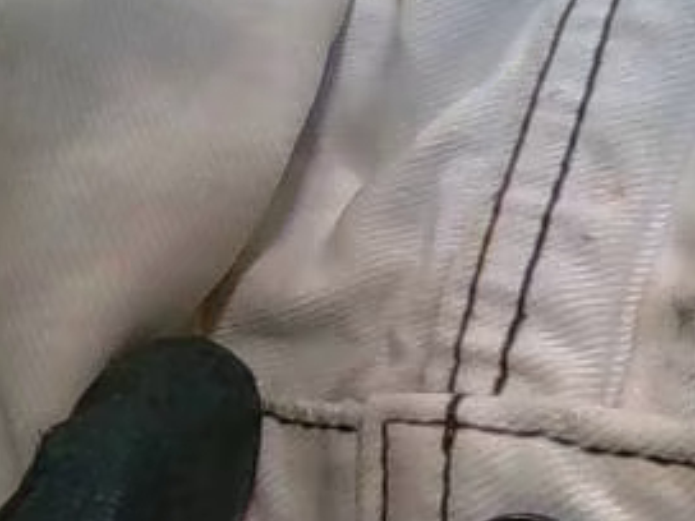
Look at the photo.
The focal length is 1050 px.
Tell me the distance from the camera to pixel <261, 251>. In centimeters, please. A rough figure will do.
about 12cm
closer to camera: pixel <24, 453> or pixel <118, 44>?
pixel <24, 453>
Is the gap between the camera and pixel <427, 412> smaller than 4cm? Return a boolean.
false
Which is the more distant of pixel <300, 121> and pixel <47, 279>?
pixel <300, 121>
What's the z-distance of pixel <369, 455> from the camera in centimeters? A rough figure will do.
about 9cm
I'm wondering how far pixel <118, 44> is from pixel <300, 121>. In centimeters, please. A rough figure will do.
about 2cm
